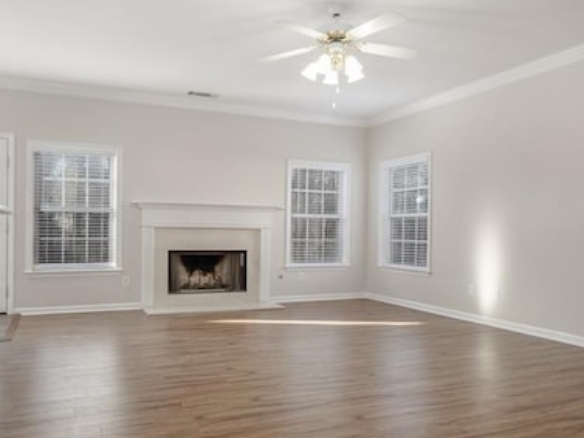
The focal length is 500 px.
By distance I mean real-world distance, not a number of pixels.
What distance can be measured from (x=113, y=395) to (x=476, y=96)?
4.97 metres

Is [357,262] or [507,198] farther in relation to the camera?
[357,262]

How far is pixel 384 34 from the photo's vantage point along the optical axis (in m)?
4.36

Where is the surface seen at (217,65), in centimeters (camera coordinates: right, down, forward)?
(-78, -159, 514)

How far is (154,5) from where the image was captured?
3734mm

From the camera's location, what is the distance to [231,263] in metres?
6.81

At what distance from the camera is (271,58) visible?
4.44 meters

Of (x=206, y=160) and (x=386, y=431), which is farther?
(x=206, y=160)

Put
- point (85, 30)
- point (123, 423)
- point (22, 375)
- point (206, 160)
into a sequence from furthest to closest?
point (206, 160) → point (85, 30) → point (22, 375) → point (123, 423)

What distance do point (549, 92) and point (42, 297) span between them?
5899mm

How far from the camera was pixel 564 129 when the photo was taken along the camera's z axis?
490cm

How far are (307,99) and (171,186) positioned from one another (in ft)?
6.88

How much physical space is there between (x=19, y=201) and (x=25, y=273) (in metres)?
0.83

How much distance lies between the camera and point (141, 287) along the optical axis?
6142mm

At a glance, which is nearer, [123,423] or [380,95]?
[123,423]

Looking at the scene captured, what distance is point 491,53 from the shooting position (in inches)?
192

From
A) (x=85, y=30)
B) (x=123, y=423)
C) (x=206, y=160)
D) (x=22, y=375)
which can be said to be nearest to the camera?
(x=123, y=423)

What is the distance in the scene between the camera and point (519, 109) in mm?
5347

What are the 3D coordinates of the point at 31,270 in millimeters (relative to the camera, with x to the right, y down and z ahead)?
(-3060, 600, 5622)

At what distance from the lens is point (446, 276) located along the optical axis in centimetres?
620

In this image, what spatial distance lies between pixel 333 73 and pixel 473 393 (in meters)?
2.55

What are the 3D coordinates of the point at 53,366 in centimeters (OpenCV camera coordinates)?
(-178, 110, 356)

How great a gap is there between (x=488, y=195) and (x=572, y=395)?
2835 millimetres
